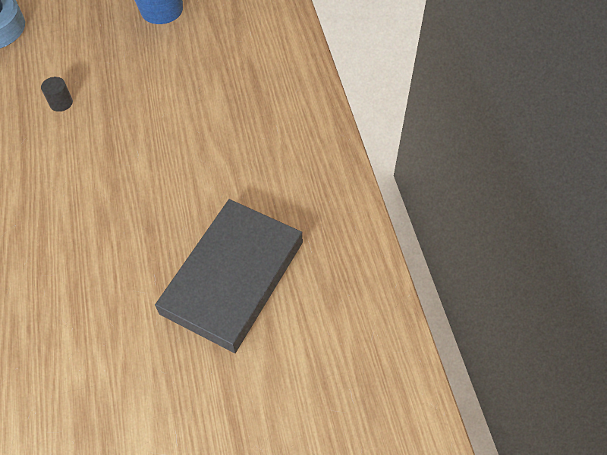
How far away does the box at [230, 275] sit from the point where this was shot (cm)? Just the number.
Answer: 67.0
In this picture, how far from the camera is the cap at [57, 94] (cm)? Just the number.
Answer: 79.2
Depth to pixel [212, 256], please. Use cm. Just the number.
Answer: 68.1
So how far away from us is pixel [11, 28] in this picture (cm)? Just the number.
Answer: 86.1
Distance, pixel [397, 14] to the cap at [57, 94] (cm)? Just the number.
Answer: 162.0
